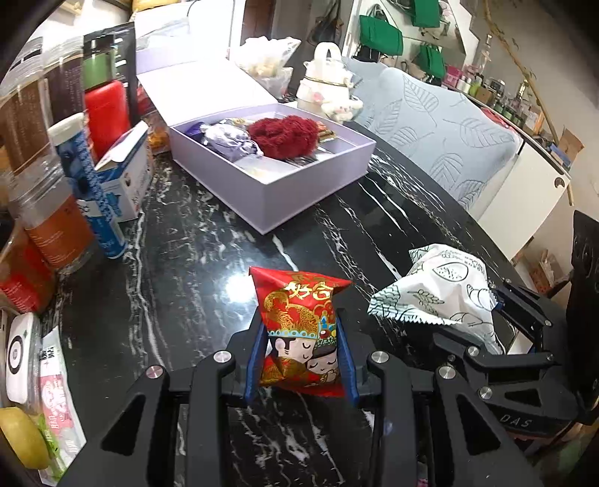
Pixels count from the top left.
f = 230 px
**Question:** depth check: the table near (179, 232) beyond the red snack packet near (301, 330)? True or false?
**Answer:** true

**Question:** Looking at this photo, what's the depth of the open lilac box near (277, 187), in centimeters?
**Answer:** 20.0 centimeters

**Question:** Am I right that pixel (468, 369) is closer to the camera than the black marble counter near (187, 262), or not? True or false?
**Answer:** true

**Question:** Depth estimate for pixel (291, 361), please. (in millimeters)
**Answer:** 91 millimeters

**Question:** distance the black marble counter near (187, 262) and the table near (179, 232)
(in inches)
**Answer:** 1.6 inches

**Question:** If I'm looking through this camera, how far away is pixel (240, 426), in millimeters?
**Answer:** 117 millimeters

